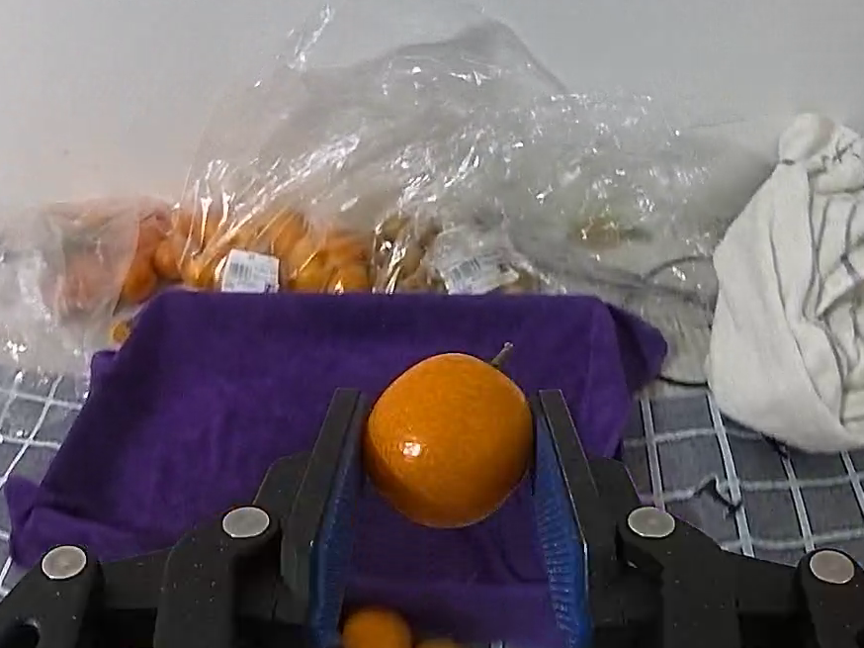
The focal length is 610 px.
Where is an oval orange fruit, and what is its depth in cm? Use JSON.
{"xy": [449, 437], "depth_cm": 9.9}
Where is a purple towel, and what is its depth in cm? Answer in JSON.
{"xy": [218, 384], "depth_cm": 39.5}
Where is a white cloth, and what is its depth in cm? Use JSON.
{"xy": [807, 339], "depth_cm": 29.3}
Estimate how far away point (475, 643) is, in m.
0.246
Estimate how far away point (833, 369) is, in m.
0.280
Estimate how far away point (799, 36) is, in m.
0.412
